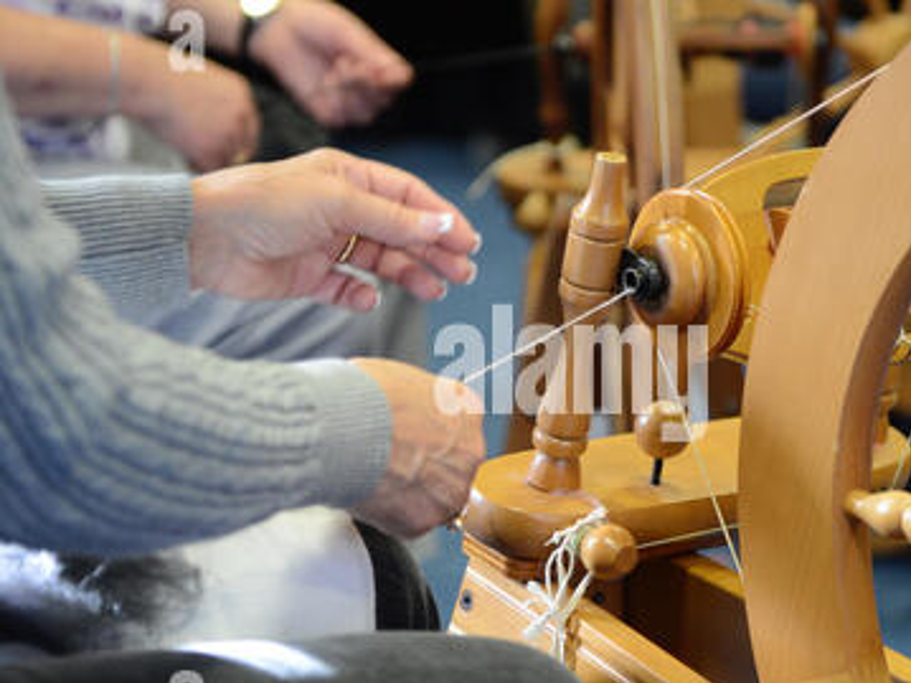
Query: Is the breadth of the white yarn at 562,582 smaller than 0.02 m?
Result: no
Query: Next: overall length of the white yarn at 562,582. A rough figure will do. Tell me briefly.
Result: Lengthwise, the white yarn at 562,582 comes in at around 0.1 m.
Query: How far from the camera would you say the white yarn at 562,582 is? A rough figure will do. Tell me briefly.
Result: Seen from the camera, the white yarn at 562,582 lies at a depth of 1.3 m.
